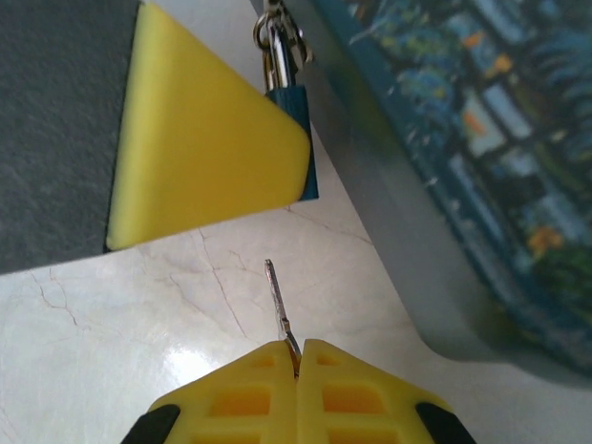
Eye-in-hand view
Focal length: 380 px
direct distance the surface at (3, 389)–the surface at (73, 395): 4.5 cm
the surface at (52, 339) depth value: 17.2 cm
the surface at (73, 395) or the surface at (274, 135) farther away: the surface at (73, 395)
measured depth of the surface at (237, 155): 6.3 cm
nearest pick (the surface at (267, 215), the surface at (3, 389)): the surface at (267, 215)
the surface at (187, 351) distance from lens: 14.7 cm
